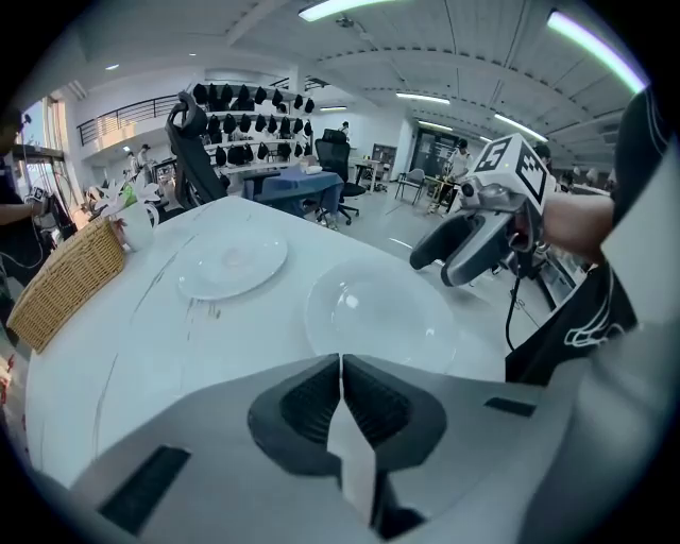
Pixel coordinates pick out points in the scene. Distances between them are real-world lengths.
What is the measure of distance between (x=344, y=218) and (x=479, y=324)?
222.6 cm

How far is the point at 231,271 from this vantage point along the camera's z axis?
7.24 inches

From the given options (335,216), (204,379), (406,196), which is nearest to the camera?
(204,379)

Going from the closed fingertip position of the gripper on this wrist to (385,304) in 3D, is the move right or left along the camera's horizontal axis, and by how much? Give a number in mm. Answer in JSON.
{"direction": "right", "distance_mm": 43}

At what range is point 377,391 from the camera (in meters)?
0.067

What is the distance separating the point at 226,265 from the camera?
0.192 metres

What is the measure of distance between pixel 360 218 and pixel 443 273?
2317mm

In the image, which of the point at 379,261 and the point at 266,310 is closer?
the point at 266,310

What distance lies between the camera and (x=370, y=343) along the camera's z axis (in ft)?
0.449

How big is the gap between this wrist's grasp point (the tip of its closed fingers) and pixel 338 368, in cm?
1.6

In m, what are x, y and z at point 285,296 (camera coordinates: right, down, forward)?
(-0.057, 0.023, 0.166)

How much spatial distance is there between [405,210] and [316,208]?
1931mm

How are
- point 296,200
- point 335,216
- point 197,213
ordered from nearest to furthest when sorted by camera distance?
point 197,213
point 296,200
point 335,216

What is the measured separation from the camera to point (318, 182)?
3.981 ft

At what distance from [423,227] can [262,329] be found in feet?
9.087

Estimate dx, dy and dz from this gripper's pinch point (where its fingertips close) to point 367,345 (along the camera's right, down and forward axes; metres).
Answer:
(0.017, 0.010, 0.025)

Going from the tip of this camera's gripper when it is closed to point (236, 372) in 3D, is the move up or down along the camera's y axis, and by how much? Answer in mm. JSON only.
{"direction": "down", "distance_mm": 24}

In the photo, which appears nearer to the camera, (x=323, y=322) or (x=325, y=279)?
(x=323, y=322)

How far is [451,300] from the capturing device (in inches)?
7.36

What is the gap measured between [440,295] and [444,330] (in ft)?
0.141

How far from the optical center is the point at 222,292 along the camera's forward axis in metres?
0.155

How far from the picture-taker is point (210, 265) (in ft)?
0.621

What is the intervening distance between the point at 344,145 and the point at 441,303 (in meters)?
2.439

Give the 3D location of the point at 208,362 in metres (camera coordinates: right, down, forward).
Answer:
(-0.110, 0.074, 0.103)

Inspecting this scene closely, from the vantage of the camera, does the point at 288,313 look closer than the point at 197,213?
Yes

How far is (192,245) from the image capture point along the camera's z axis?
220 millimetres

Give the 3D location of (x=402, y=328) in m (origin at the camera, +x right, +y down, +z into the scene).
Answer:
(0.064, 0.054, 0.151)
